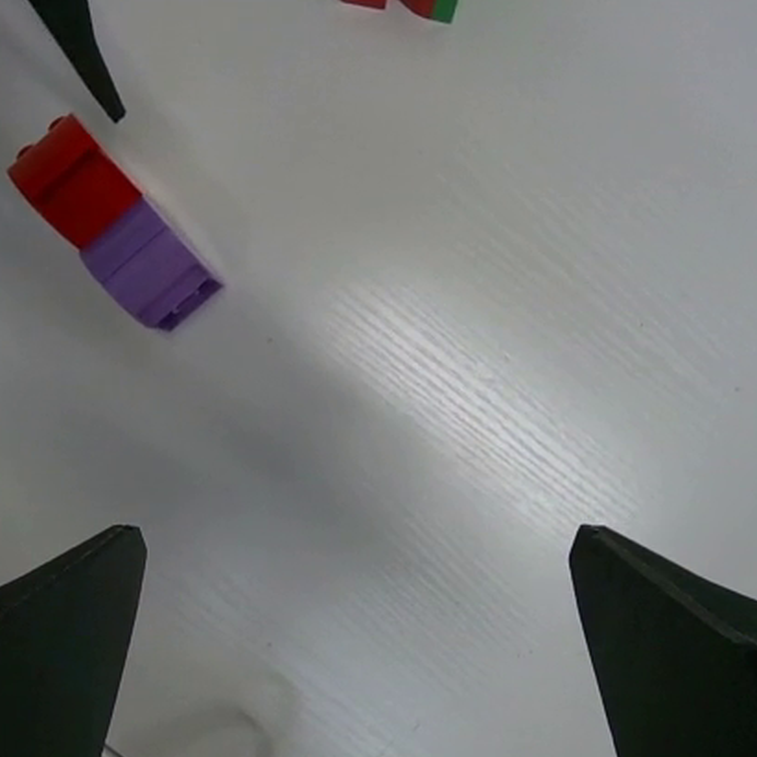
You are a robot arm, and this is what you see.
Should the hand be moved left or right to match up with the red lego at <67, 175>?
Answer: Left.
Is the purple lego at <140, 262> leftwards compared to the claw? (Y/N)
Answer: Y.
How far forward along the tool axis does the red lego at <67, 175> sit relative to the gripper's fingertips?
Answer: 0.154m.
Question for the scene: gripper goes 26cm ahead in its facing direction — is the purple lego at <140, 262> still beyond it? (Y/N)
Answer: N.
